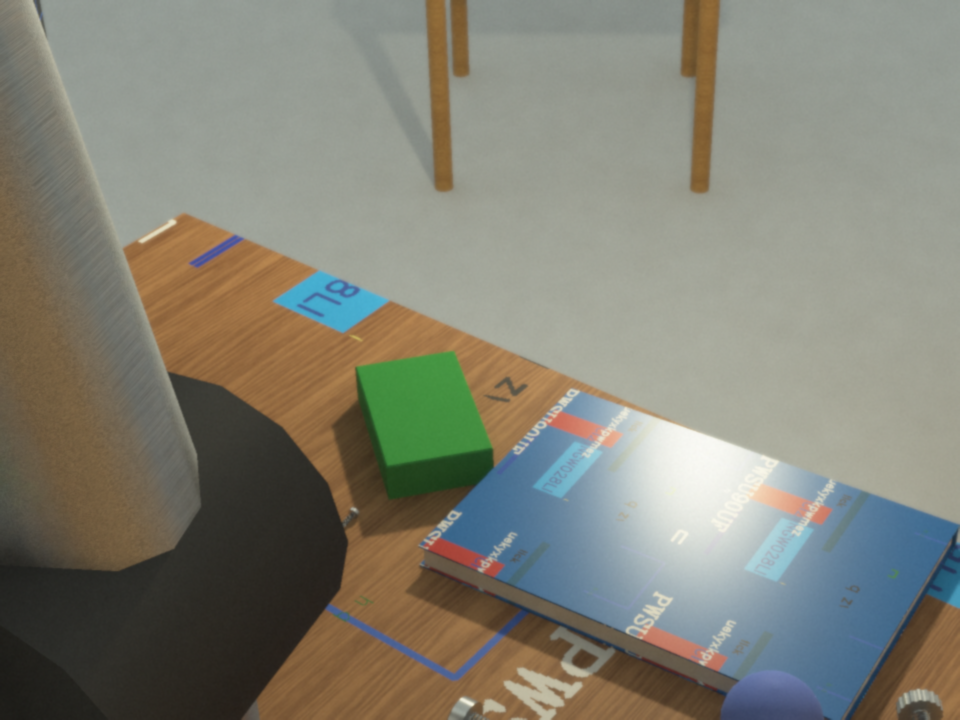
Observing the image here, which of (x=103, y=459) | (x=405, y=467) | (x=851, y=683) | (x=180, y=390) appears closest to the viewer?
(x=103, y=459)

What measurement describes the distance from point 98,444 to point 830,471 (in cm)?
158.0

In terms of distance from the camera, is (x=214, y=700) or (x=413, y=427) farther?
(x=413, y=427)

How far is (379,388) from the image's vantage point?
899 mm

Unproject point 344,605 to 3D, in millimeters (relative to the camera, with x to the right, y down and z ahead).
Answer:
(-64, 116, 798)

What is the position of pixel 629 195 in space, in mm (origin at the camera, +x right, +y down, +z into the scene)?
(221, -243, 2492)

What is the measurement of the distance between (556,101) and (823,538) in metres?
2.000

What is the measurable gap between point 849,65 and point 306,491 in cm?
242.6

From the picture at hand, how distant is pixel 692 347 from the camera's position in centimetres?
217.5

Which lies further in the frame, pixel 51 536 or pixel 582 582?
pixel 582 582

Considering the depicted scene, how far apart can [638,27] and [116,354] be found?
2.578 metres

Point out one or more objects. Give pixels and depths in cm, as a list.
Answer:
- box (423, 424): 87.2 cm

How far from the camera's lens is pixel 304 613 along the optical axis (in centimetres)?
55.5

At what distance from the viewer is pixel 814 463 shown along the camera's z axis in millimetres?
1979

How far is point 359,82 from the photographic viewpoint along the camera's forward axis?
2817 millimetres

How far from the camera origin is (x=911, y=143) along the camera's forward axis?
2.596 metres

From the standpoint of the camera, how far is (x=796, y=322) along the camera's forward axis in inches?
87.17

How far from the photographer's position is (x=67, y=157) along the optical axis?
45.7cm
